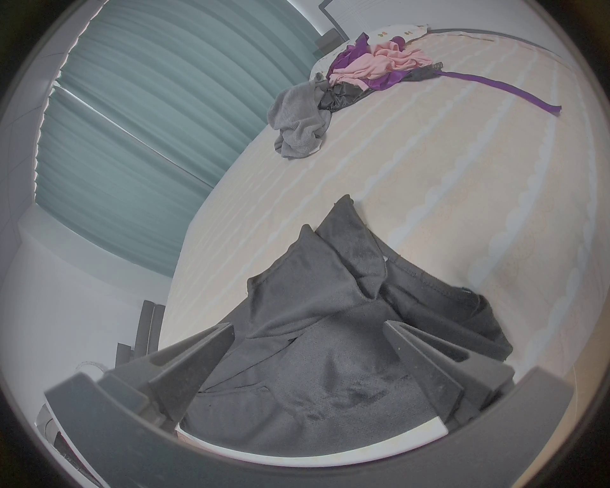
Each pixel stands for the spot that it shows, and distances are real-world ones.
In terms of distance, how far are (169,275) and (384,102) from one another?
3.061m

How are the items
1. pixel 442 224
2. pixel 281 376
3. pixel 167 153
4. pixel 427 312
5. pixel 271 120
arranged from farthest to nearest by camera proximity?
pixel 167 153 > pixel 271 120 > pixel 281 376 > pixel 442 224 > pixel 427 312

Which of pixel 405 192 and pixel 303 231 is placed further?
pixel 303 231

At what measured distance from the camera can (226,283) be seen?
32.3 cm

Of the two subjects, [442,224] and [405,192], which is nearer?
[442,224]

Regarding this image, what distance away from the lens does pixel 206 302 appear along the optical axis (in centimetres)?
35.5

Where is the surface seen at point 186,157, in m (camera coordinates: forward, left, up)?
(1.214, 1.103, 0.805)

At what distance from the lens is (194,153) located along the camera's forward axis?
4.008 ft

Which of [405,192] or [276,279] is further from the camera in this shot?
[276,279]

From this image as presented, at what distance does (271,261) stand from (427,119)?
1.054ft

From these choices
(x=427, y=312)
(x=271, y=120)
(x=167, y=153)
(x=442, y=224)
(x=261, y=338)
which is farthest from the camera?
(x=167, y=153)

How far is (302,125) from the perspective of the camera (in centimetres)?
29.0

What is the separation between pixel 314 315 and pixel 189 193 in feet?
6.124

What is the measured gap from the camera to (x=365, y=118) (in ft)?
0.874

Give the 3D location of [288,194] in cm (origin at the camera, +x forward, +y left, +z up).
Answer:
(31.0, 3.1, 9.5)

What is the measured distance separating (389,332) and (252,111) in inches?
66.25

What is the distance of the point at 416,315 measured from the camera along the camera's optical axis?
105 mm

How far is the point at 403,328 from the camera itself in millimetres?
74

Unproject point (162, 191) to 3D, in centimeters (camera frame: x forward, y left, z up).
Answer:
(133.7, 147.7, 54.8)

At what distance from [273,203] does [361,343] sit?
295mm

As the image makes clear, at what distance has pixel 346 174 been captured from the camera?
0.231 metres

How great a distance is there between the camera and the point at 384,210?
0.166 metres

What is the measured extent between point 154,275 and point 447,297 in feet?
10.126
